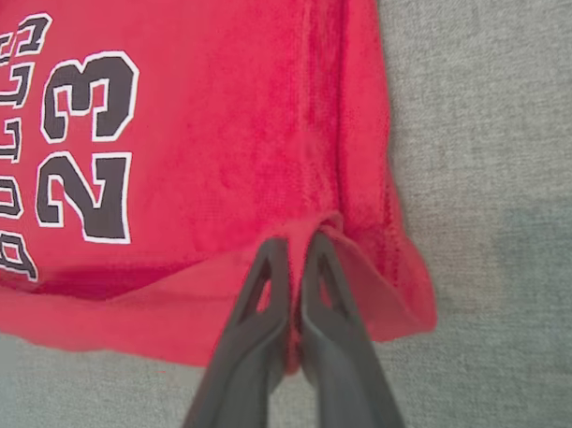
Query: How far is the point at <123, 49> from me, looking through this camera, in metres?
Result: 0.209 metres.
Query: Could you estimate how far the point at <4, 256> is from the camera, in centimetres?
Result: 25.8 centimetres.
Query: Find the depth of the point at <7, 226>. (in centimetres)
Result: 25.4 centimetres.
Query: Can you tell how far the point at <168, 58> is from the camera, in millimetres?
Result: 192 millimetres.
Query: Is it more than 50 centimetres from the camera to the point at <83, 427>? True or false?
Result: False.
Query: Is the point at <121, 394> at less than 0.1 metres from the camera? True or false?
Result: False.
